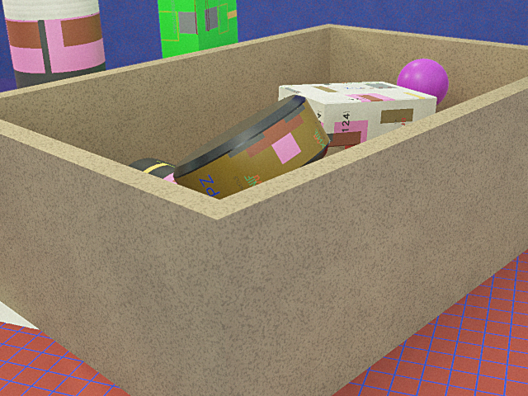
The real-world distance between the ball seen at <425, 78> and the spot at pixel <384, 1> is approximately 3284 millimetres.
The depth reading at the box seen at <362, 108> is 448 millimetres.
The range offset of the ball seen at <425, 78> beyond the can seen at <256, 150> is 190 millimetres.
